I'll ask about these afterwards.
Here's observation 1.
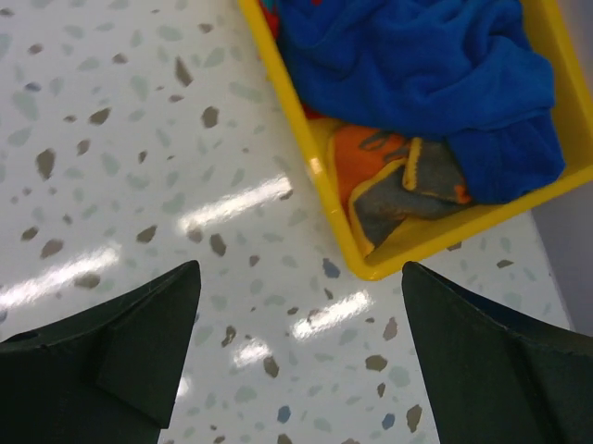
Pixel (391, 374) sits 34.4 centimetres from the camera.
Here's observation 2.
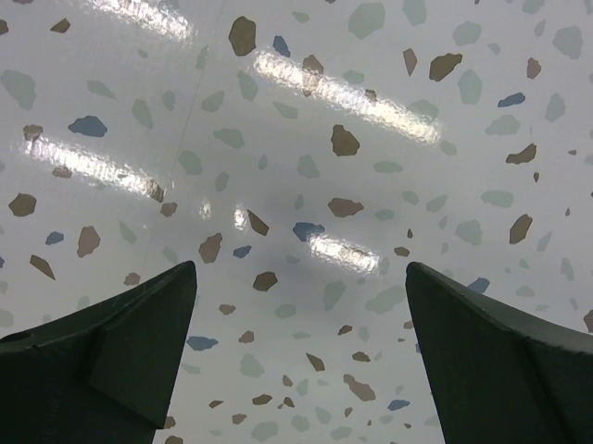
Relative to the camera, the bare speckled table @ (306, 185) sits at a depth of 21.5 centimetres.
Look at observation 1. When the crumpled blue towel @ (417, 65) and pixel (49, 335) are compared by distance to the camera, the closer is pixel (49, 335).
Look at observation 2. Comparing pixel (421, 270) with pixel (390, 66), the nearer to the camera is pixel (421, 270).
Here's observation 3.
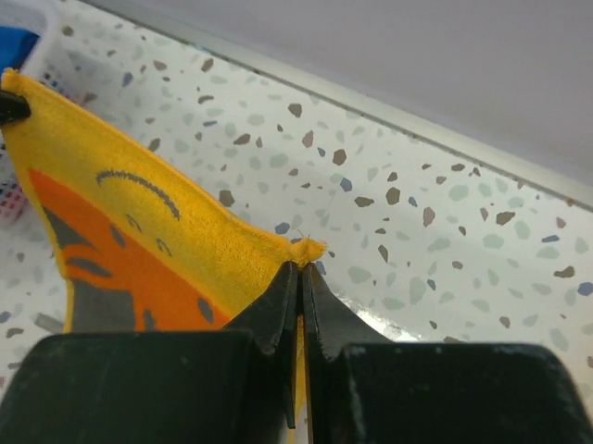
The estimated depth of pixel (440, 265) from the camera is 35.6 centimetres.
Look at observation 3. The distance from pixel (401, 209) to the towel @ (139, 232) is 25.1 centimetres.
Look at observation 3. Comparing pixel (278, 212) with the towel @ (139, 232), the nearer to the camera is the towel @ (139, 232).
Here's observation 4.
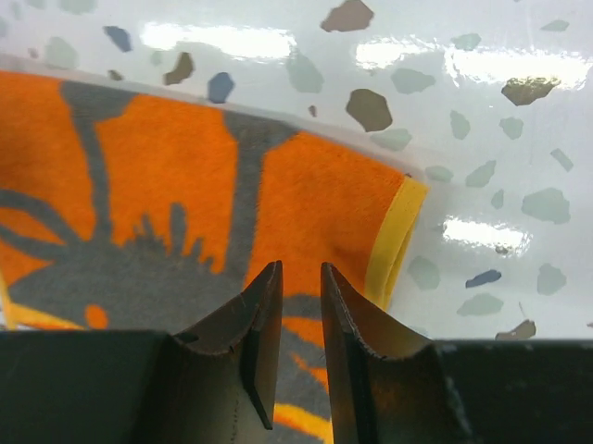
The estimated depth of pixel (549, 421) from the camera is 2.9 centimetres.
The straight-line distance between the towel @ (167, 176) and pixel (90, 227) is 6.8 centimetres.
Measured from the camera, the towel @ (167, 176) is 18.7 centimetres away.
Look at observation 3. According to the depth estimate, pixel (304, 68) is 42.7 centimetres from the camera.
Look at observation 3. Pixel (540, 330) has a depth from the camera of 33.2 centimetres.
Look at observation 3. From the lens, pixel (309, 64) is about 42.1 centimetres away.
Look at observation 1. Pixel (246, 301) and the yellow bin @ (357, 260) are 11.1 centimetres apart.
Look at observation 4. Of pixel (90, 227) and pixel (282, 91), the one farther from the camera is pixel (90, 227).
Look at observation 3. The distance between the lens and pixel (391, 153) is 39.0 centimetres.
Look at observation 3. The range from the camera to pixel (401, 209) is 37.3 centimetres.
